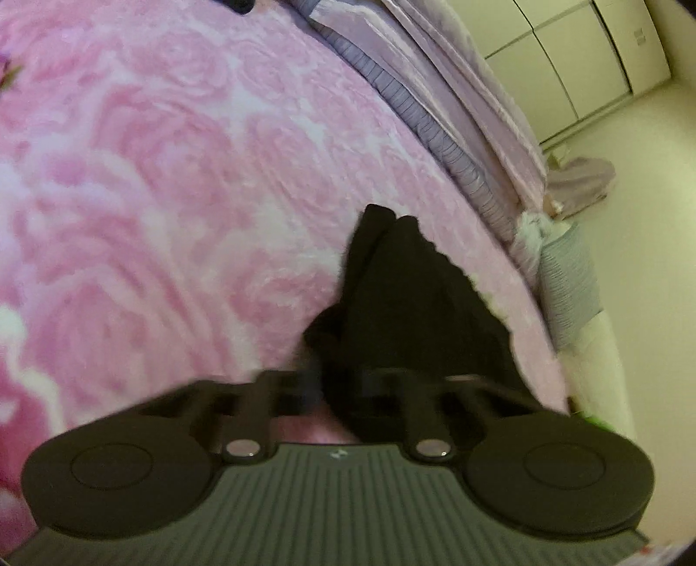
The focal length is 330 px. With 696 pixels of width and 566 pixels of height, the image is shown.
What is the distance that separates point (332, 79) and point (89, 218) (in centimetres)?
45.5

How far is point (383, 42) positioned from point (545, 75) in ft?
6.528

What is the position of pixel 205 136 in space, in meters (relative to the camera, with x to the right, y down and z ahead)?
(-0.088, -0.090, 0.184)

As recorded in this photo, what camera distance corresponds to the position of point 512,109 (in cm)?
61.4

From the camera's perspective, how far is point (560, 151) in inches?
73.11

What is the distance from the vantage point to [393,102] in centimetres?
61.0

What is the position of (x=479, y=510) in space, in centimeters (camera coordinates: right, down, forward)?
(2.4, 4.1, 4.1)

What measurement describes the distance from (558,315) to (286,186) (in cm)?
114.1

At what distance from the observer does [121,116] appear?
0.437ft

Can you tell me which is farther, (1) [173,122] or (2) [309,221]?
(2) [309,221]

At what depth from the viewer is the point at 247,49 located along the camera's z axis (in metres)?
0.290

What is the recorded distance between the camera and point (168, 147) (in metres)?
0.155

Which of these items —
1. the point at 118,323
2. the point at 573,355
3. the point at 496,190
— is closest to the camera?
the point at 118,323

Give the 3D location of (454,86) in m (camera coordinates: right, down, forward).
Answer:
(0.248, -0.404, 0.577)

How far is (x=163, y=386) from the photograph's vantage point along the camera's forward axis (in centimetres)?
10.5

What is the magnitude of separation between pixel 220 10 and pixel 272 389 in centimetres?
44.4

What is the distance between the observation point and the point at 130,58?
0.151 metres

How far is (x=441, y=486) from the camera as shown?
0.048 metres

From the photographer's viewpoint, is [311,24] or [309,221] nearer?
[309,221]

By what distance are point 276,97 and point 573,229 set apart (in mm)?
1261

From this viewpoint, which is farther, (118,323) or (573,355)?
(573,355)

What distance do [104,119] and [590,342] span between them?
4.973 ft

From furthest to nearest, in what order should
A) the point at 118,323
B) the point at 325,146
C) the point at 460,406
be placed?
the point at 325,146 → the point at 118,323 → the point at 460,406
